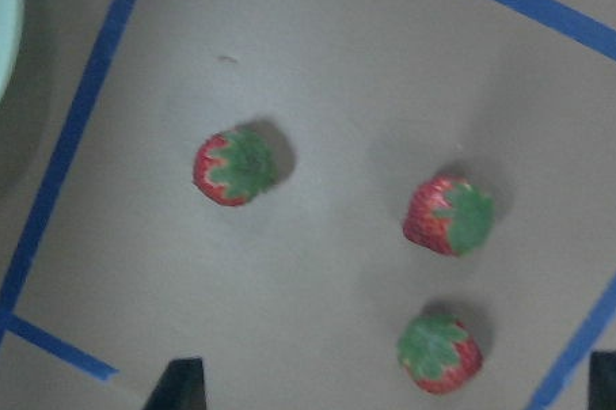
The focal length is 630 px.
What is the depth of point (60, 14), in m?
0.26
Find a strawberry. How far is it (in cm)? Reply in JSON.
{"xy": [449, 216], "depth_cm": 23.2}
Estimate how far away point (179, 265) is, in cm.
28.3
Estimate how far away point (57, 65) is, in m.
0.27
